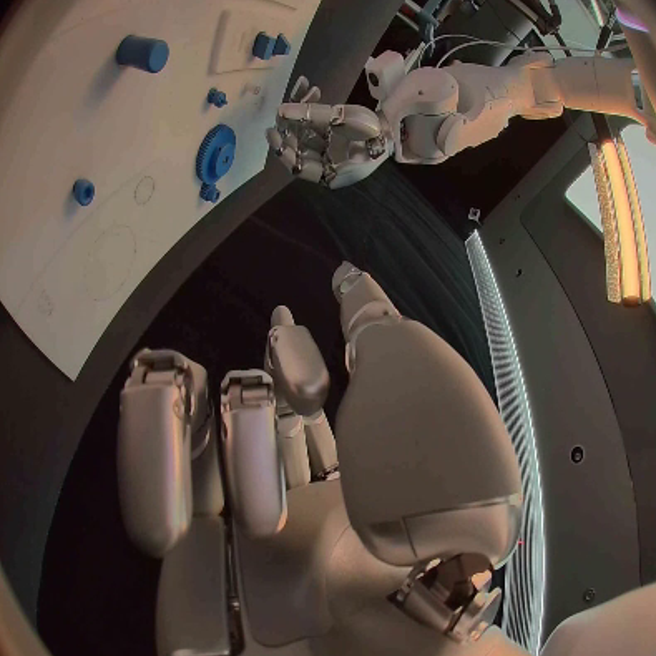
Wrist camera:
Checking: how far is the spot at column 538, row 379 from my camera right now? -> Roughly 1.222 m from the viewpoint.
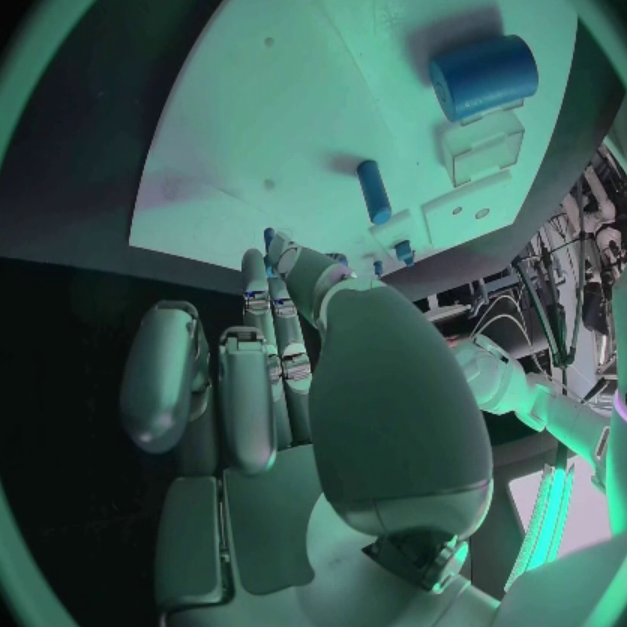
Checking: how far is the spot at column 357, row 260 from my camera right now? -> Roughly 0.310 m from the viewpoint.
